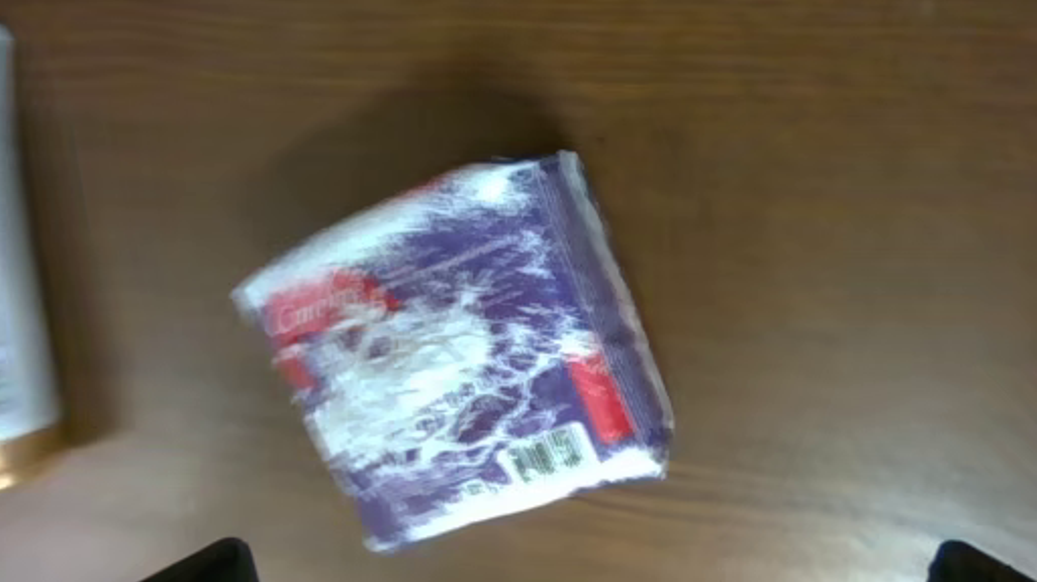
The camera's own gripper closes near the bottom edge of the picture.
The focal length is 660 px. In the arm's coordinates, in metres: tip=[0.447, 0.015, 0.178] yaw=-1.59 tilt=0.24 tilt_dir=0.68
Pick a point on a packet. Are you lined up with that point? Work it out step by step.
Packet: at (447, 318)
Spot straight below the gripper: (656, 312)
Error right in the image ~ -0.068 m
Error up in the image ~ 0.009 m
Image right, in the arm's axes = (cos(yaw), sin(yaw)) = (cos(-1.59), sin(-1.59)) = (-0.019, -1.000)
Image up, in the arm's axes = (-sin(yaw), cos(yaw)) = (1.000, -0.019)
Move = error right * image right + error up * image up = -0.068 * (-0.019, -1.000) + 0.009 * (1.000, -0.019) = (0.010, 0.068) m
Target = tip + move = (0.447, 0.015) + (0.010, 0.068) = (0.457, 0.083) m
Length of the move = sqrt(0.010**2 + 0.068**2) = 0.069 m
Lined up (within 0.02 m)? 0.069 >= 0.02, so no
